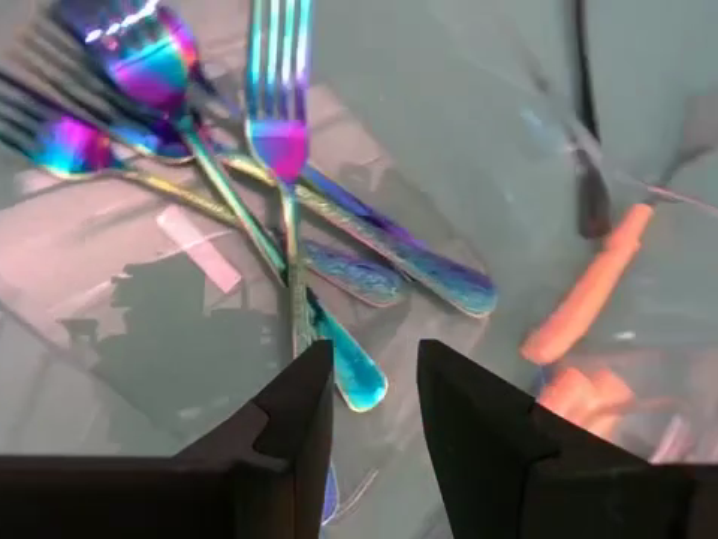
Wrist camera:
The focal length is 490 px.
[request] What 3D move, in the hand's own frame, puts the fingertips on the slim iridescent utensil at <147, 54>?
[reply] left: 7.3 cm, then up: 7.0 cm, then forward: 8.6 cm
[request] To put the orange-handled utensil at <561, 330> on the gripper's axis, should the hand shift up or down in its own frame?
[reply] down
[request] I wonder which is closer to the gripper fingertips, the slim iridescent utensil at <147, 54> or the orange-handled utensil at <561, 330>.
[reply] slim iridescent utensil
